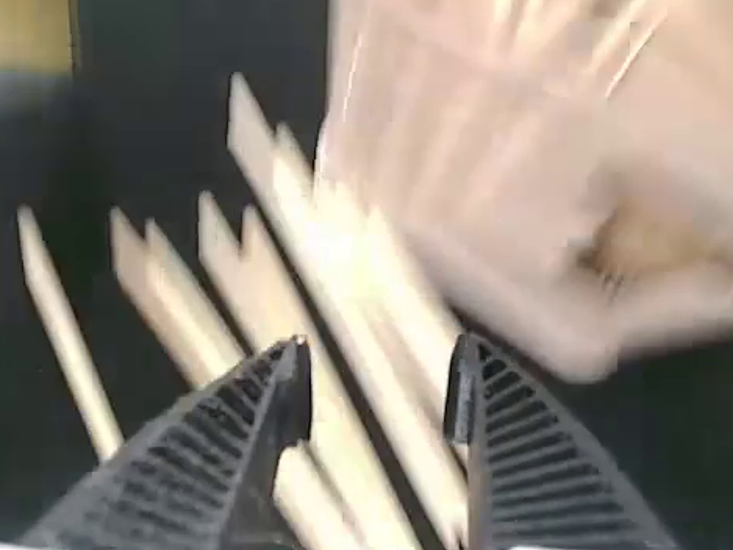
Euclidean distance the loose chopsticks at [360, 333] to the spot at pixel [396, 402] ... 0.027m
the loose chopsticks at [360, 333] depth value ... 0.255m
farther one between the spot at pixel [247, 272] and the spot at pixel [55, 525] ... the spot at pixel [247, 272]
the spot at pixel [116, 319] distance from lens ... 0.248m
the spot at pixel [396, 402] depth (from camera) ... 0.253m
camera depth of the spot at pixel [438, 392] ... 0.255m
